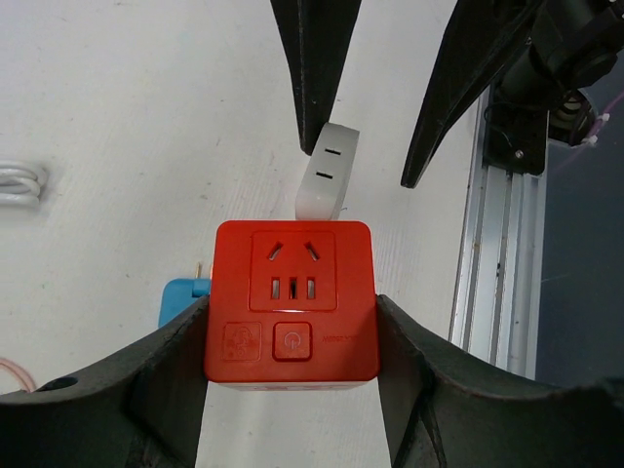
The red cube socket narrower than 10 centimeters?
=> yes
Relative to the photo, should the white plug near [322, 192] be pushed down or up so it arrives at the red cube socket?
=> down
